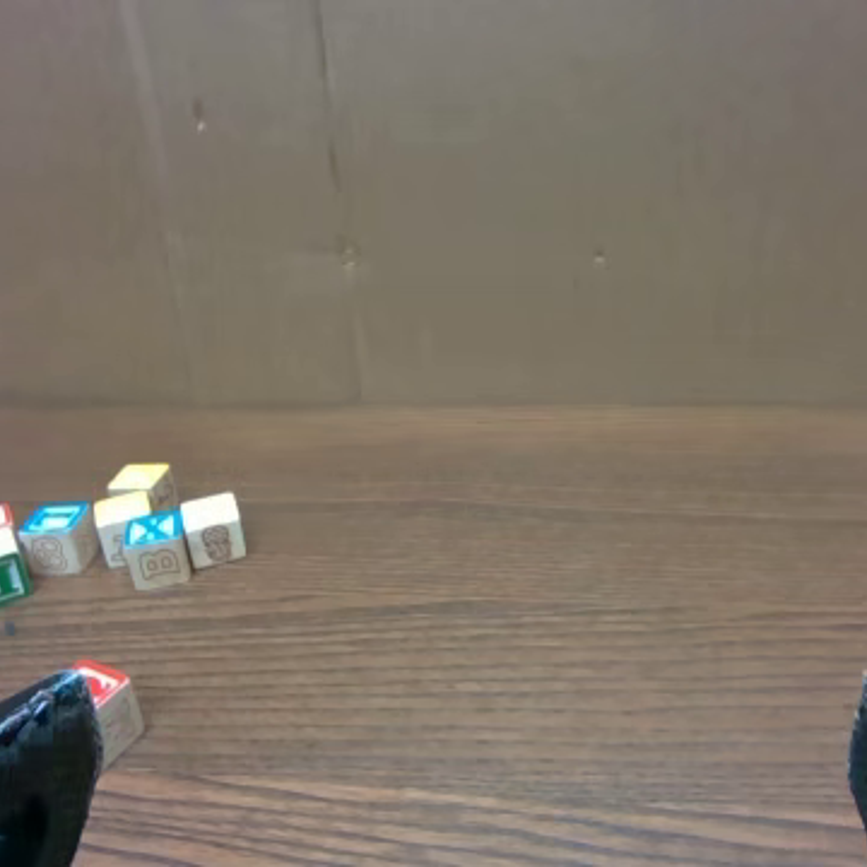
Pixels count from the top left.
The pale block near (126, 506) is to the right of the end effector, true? No.
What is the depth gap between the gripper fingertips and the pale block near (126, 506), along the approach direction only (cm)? 32.3 centimetres.
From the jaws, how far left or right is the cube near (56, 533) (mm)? 235 millimetres left.
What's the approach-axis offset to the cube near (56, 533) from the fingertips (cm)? 30.0 centimetres.
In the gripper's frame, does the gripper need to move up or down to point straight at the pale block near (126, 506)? Down.
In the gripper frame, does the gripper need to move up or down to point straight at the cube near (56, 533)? Down.
